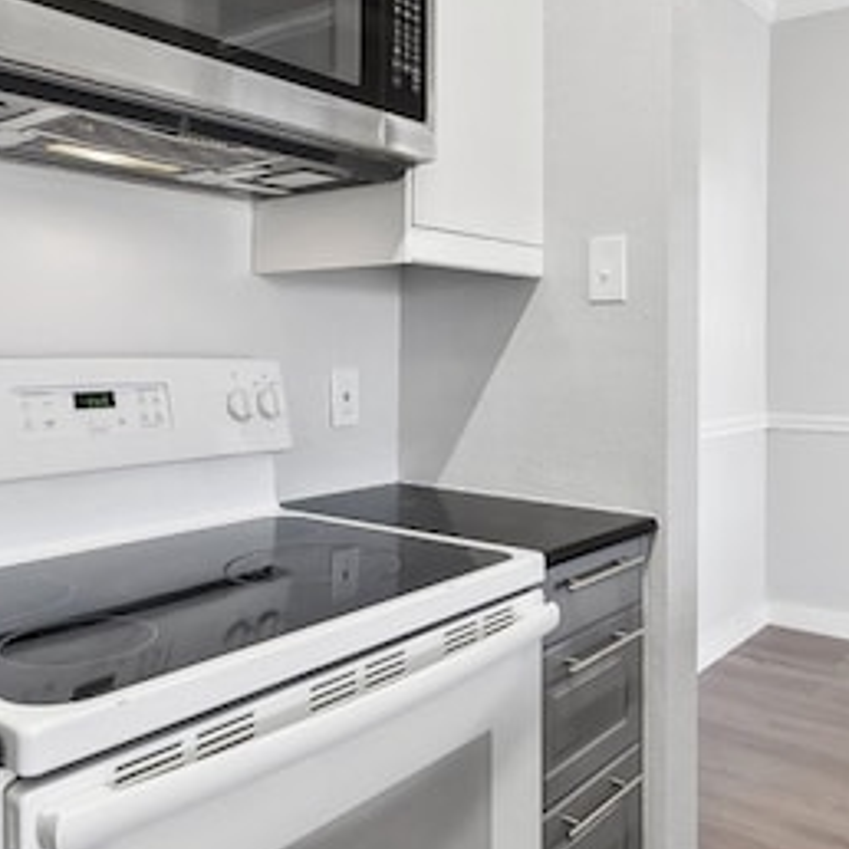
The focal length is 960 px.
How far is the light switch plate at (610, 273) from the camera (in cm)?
173.2
